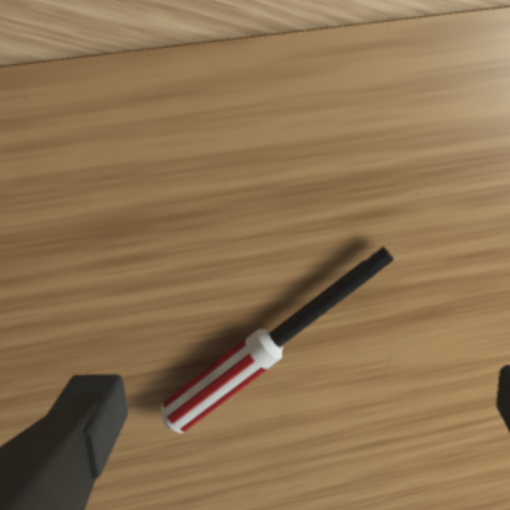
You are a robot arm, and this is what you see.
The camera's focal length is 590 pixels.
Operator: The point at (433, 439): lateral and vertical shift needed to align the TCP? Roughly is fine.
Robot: 71 mm right and 146 mm down.
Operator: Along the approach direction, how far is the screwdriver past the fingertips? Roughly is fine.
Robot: About 118 mm.
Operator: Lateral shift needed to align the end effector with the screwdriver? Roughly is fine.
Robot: 20 mm left.
